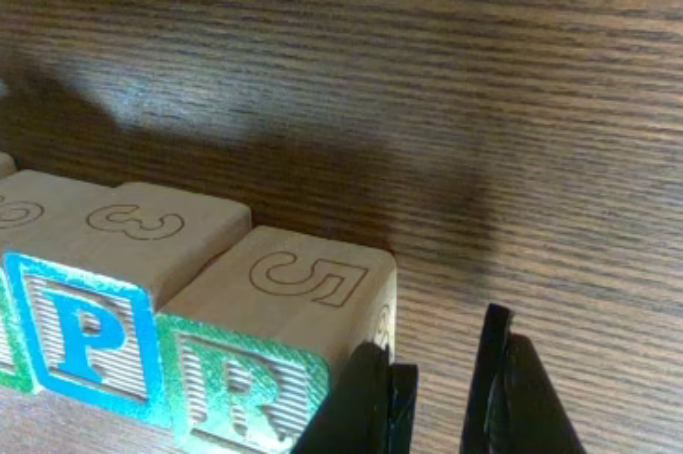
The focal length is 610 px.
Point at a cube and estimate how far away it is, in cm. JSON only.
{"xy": [265, 326], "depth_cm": 9.1}
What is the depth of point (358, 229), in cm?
11.3
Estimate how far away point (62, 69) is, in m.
0.123
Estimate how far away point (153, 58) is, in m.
0.114
